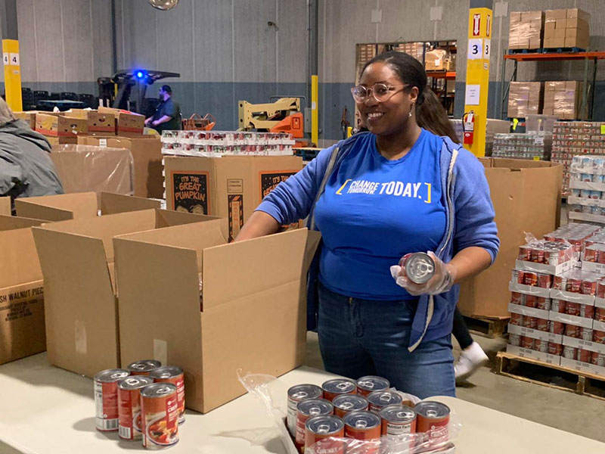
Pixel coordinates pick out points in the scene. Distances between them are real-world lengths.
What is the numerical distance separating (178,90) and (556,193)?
12.9 m

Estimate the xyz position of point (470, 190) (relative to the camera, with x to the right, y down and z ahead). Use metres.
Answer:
(0.48, -0.10, 1.79)

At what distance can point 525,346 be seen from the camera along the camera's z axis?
3.87m

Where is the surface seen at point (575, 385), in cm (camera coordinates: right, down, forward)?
(161, 94, 371)

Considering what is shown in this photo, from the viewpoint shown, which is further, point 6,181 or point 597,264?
point 597,264

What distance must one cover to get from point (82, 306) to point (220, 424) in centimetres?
51

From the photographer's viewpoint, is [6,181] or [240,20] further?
[240,20]

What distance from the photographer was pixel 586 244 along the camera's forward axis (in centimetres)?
398

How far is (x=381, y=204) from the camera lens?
176 centimetres

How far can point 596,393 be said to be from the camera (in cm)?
362

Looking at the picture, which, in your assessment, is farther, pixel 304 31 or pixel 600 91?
pixel 304 31

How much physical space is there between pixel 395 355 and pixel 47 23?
54.7 feet

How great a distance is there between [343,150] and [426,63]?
11.3 m

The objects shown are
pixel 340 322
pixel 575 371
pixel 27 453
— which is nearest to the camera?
pixel 27 453

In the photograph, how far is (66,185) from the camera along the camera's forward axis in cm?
411

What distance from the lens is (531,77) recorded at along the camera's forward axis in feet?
36.0

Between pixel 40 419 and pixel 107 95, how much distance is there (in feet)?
42.8

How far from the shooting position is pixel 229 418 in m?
1.46

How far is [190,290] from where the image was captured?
4.58 ft

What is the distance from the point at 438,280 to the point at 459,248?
0.94ft

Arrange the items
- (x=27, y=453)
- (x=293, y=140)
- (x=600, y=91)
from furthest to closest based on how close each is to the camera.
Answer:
(x=600, y=91)
(x=293, y=140)
(x=27, y=453)

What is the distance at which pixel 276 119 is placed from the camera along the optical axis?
11320mm

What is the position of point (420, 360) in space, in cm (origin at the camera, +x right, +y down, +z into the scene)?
(35, 39, 184)
